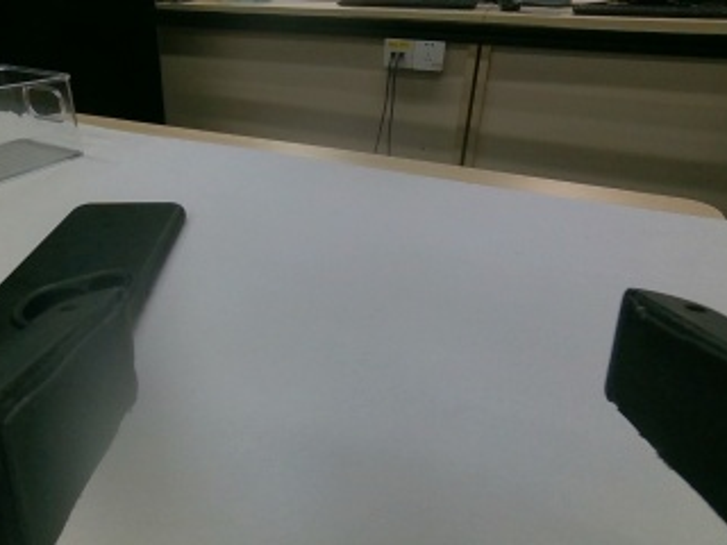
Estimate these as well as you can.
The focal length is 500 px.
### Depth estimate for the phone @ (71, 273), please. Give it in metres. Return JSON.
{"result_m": 0.251}

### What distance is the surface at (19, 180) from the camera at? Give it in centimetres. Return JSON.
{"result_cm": 39.0}

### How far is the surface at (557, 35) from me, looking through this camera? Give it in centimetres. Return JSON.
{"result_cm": 133.9}

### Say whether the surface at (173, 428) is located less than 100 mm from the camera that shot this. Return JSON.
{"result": false}

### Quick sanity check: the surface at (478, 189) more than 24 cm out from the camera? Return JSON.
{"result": true}

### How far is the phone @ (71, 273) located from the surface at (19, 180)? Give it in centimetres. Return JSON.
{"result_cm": 20.7}

